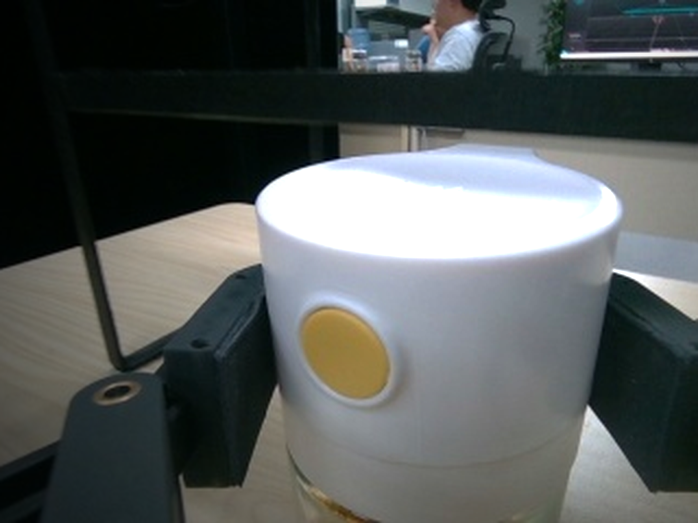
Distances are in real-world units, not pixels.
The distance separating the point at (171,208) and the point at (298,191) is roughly 132 centimetres.
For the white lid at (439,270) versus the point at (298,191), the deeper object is the point at (298,191).
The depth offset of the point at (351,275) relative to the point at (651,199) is -108 centimetres.
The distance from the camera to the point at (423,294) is 6 centimetres.
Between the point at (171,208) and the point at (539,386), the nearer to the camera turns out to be the point at (539,386).
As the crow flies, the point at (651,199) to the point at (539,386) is 132 centimetres.
